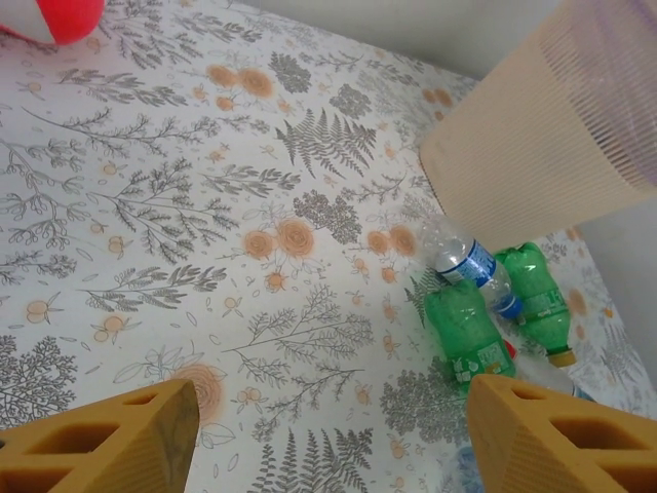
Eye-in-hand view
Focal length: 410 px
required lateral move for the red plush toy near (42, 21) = left
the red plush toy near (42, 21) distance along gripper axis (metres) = 0.275
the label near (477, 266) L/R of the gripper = right
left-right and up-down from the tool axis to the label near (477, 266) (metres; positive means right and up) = (0.168, -0.143)
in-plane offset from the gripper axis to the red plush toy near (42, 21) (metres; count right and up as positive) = (-0.218, 0.096)
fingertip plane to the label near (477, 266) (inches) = 13.1
